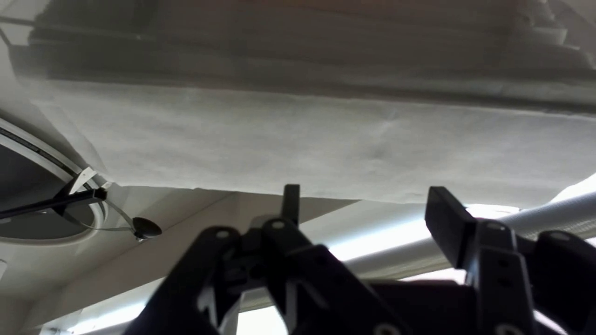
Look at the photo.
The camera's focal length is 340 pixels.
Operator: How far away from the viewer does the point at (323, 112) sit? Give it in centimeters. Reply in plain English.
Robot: It's about 13.5 centimetres away.
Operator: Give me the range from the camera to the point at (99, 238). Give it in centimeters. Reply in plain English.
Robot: Around 73.5 centimetres.
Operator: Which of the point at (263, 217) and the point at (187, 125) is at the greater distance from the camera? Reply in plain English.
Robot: The point at (263, 217) is further away.
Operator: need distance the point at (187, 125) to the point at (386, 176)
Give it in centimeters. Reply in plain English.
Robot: Just about 9.9 centimetres.
